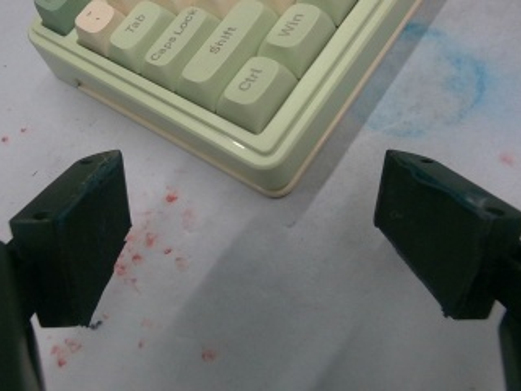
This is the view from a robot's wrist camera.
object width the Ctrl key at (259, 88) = 1.7 centimeters.
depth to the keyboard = 11.3 centimeters.
